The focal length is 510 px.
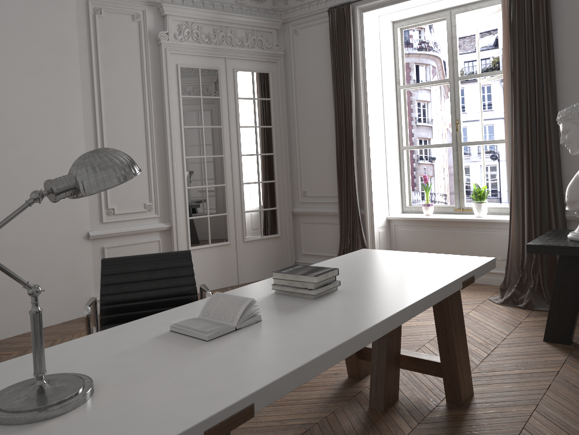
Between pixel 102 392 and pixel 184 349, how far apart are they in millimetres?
353

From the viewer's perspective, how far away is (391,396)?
2916 mm

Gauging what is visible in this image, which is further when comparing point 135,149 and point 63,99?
point 135,149

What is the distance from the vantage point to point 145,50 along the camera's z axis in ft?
17.4

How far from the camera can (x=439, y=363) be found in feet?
9.56

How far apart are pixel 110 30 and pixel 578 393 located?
4957 millimetres

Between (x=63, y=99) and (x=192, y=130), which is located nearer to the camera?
(x=63, y=99)

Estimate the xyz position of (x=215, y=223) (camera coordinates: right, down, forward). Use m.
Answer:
(-0.84, 0.06, 5.82)

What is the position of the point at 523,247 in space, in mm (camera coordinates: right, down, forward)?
(2101, 268, 4624)

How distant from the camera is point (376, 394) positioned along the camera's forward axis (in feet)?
9.47

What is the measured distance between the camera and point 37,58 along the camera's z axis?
15.1ft

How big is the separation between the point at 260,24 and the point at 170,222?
257 centimetres

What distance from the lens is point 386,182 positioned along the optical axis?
598cm

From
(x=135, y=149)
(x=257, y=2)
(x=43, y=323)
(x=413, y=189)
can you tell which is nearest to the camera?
(x=43, y=323)

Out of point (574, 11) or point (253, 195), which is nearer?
point (574, 11)

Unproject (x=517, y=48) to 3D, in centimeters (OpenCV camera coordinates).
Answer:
(204, -150, 446)

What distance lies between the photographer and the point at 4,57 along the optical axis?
14.4ft

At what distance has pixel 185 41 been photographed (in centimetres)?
548

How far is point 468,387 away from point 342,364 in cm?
88

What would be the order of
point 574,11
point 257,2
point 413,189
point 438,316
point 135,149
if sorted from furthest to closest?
point 413,189
point 257,2
point 135,149
point 574,11
point 438,316

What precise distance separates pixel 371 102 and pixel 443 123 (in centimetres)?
336

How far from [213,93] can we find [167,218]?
1492mm

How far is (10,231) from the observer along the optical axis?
4513 mm
